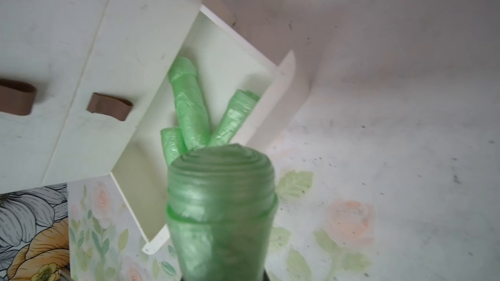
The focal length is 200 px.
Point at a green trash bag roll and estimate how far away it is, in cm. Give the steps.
Location: (192, 113)
Edges: (175, 106), (202, 98)
Size in pixels = sqrt((202 - 175)^2 + (106 - 98)^2) = 28 px
True size: about 3.6 cm
Distance from the camera = focal length * true size / size in pixels = 200 * 3.6 / 28 = 25.7 cm
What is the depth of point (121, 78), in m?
0.188
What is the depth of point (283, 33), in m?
0.225
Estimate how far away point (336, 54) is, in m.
0.199
